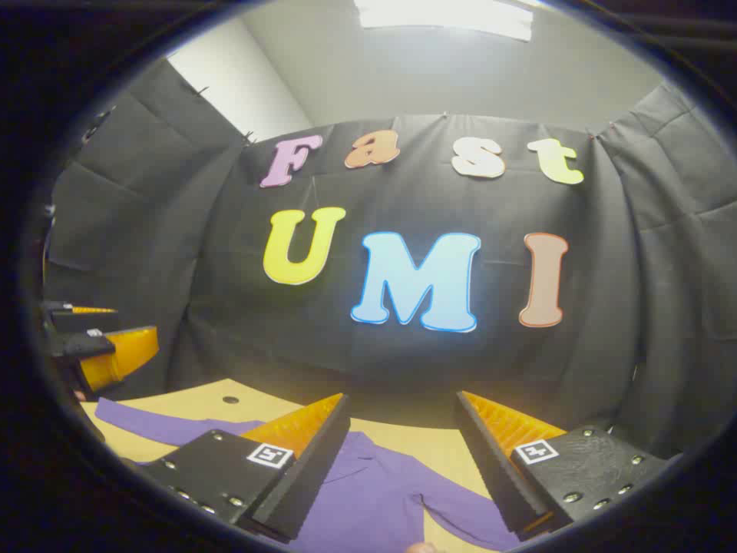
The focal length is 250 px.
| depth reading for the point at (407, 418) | 60.0 centimeters |
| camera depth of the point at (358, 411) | 63.7 centimeters |
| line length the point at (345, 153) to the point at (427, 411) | 108.1 centimeters |
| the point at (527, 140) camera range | 70.7 centimeters |
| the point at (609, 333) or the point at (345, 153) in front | the point at (609, 333) |
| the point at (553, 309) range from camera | 55.5 centimeters |
